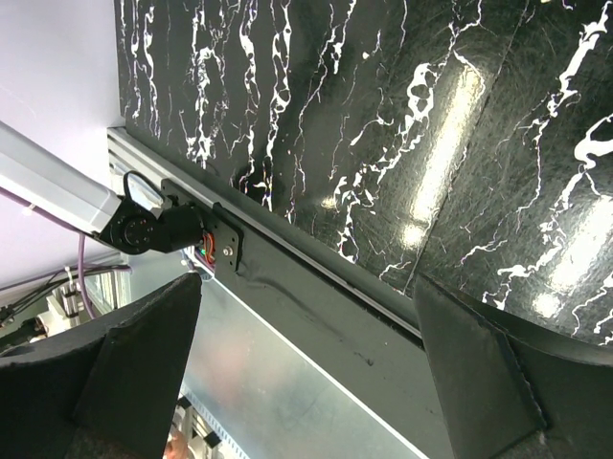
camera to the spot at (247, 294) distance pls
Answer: 53.8cm
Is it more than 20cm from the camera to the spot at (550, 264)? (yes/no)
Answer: Yes
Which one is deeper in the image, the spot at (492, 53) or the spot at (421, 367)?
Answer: The spot at (421, 367)
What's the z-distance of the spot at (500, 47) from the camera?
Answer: 25.8cm
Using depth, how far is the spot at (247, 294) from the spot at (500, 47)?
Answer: 41.8cm
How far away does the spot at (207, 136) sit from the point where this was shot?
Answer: 50.9cm
